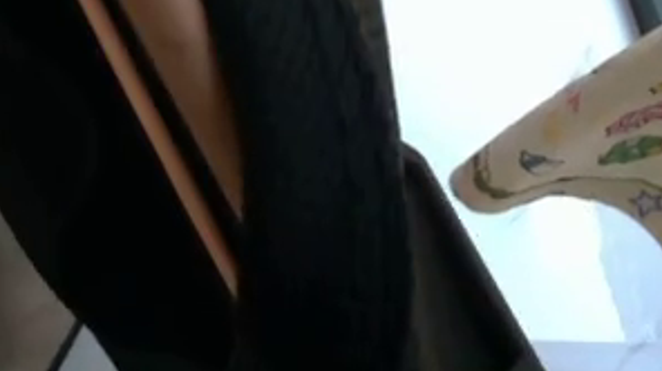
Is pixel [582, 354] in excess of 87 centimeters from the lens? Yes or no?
yes
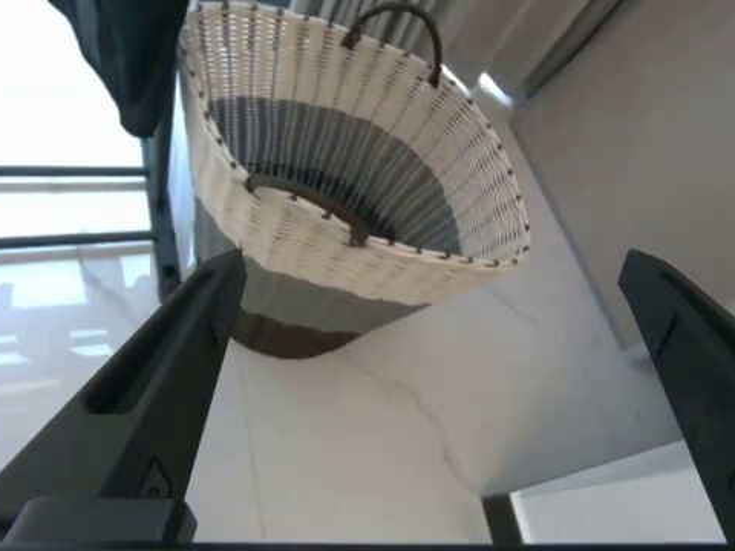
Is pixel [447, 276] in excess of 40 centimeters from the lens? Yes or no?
yes
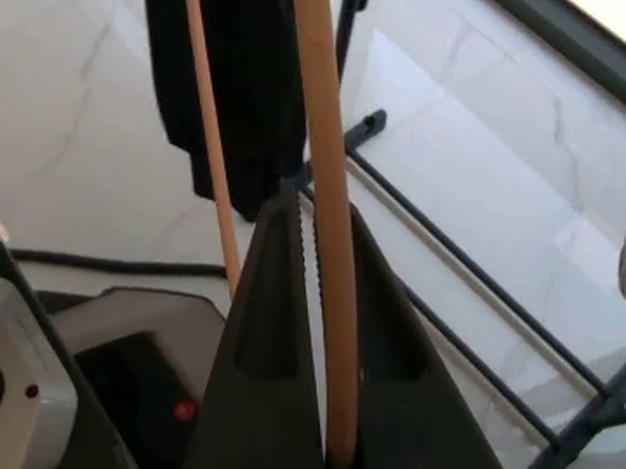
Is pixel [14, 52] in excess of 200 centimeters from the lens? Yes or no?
no
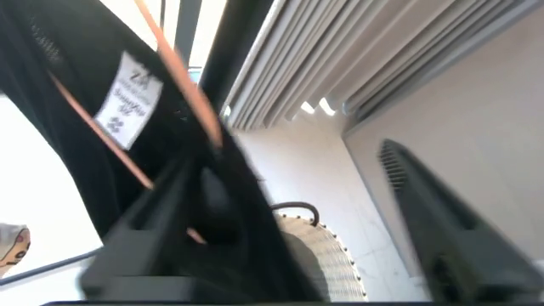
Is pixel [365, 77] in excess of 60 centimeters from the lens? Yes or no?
yes
